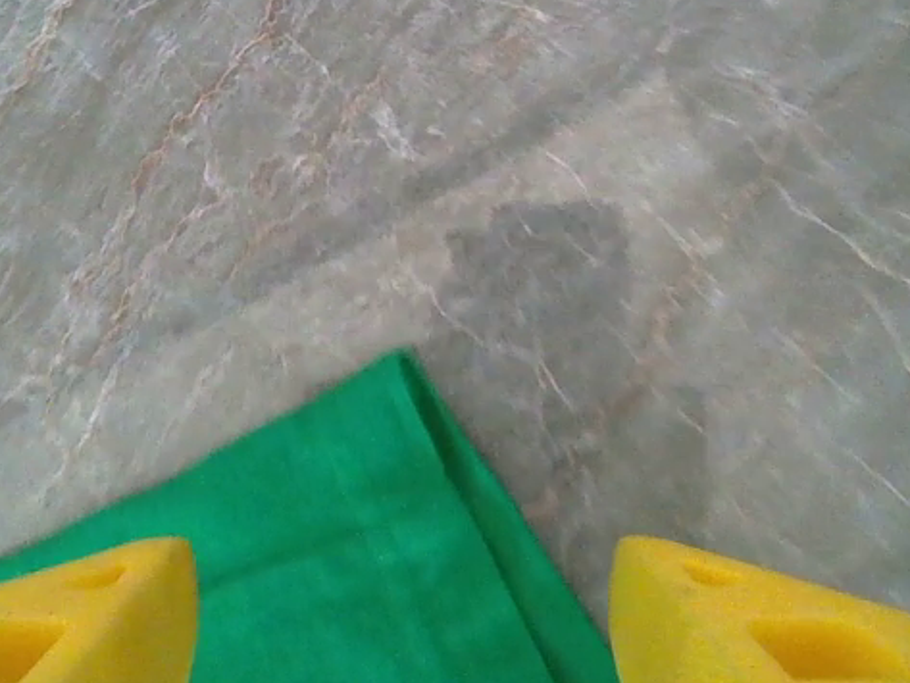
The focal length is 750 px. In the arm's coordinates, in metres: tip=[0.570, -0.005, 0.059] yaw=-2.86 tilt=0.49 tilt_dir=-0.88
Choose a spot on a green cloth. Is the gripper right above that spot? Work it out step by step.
Green cloth: pixel (389, 612)
Spot straight below the gripper: (443, 496)
Error right in the picture: about -0.009 m
Error up in the picture: about -0.020 m
Picture right, in the arm's axes = (cos(yaw), sin(yaw)) = (cos(-2.86), sin(-2.86)) = (-0.961, -0.278)
Picture up, in the arm's axes = (-sin(yaw), cos(yaw)) = (0.278, -0.961)
Move = error right * picture right + error up * picture up = -0.009 * (-0.961, -0.278) + (-0.020) * (0.278, -0.961) = (0.003, 0.022) m
Goal = tip + move = (0.570, -0.005) + (0.003, 0.022) = (0.573, 0.017) m
Length of the move = sqrt(0.003^2 + 0.022^2) = 0.022 m
Lined up (within 0.02 m)? 0.022 >= 0.02, so no
